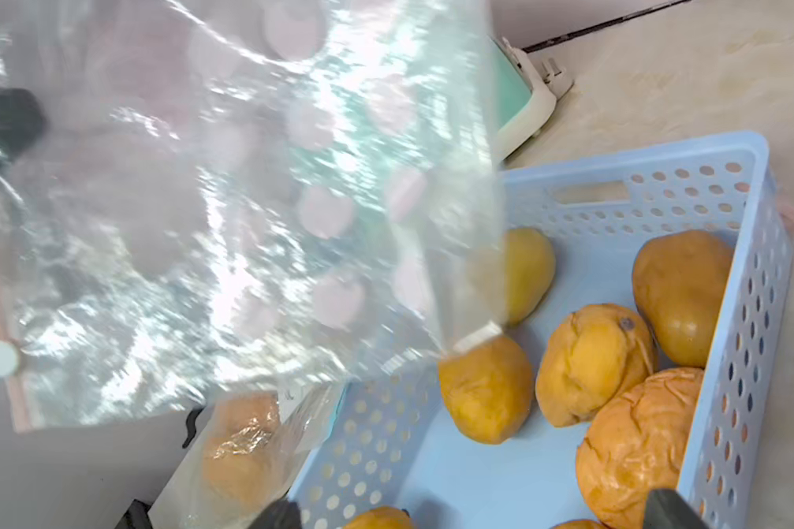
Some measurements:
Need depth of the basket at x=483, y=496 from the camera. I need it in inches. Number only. 13.9
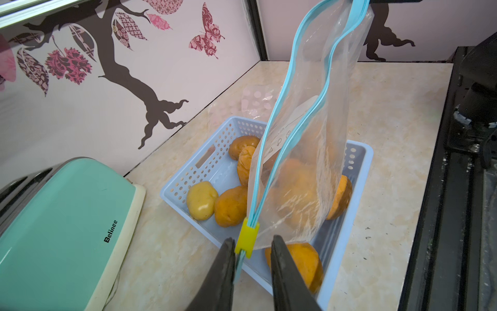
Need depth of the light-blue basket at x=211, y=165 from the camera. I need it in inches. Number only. 17.6
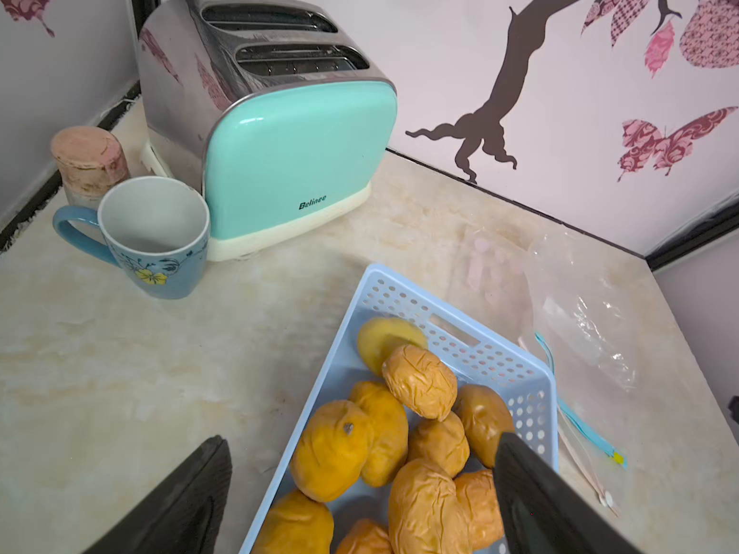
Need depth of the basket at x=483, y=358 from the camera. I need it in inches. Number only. 15.6
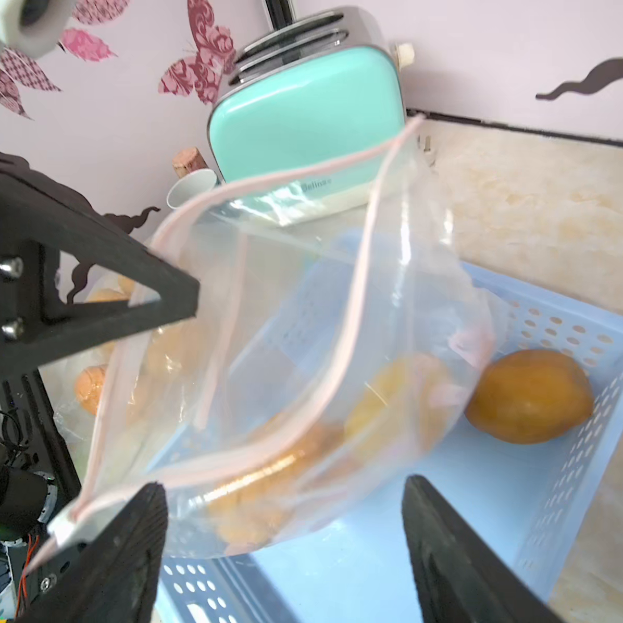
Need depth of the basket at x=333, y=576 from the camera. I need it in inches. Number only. 11.1
